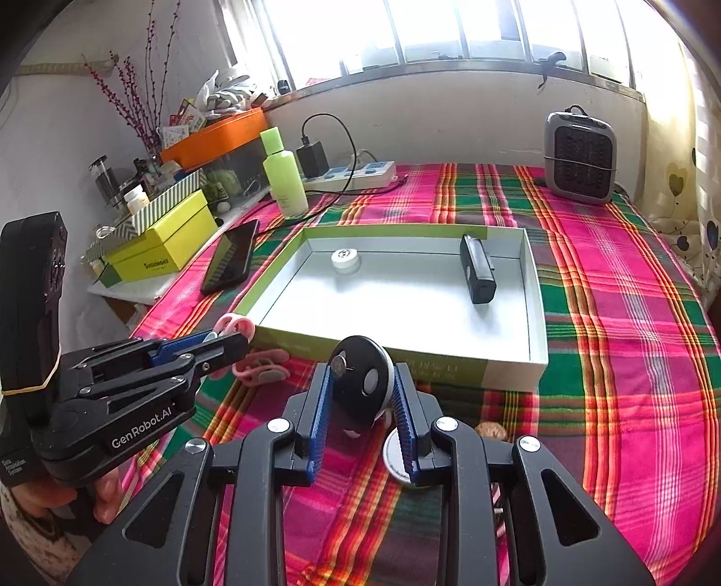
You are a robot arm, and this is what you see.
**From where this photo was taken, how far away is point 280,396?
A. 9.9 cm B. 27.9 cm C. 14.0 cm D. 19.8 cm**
D

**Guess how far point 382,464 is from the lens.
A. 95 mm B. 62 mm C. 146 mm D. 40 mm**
C

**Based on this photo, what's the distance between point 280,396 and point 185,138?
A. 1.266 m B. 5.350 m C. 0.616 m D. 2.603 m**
C

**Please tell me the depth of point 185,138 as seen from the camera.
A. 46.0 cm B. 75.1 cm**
A

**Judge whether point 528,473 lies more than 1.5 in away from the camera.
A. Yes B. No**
A

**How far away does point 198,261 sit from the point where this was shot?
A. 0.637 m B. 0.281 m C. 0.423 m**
C

